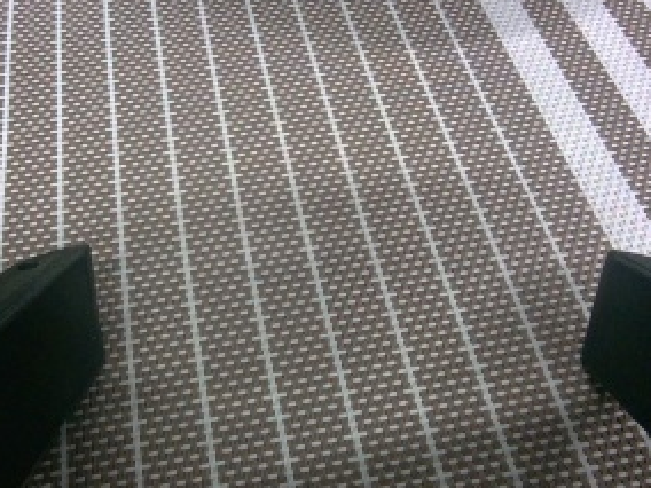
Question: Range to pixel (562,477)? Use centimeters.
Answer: About 9 centimeters from the camera.

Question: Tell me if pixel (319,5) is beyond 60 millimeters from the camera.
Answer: Yes.

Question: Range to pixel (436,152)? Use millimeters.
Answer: About 118 millimeters.

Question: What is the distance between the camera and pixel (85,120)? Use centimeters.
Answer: It's 12 centimeters away.

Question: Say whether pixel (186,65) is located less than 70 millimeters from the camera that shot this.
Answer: No.

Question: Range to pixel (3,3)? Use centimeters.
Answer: I'd estimate 13 centimeters.

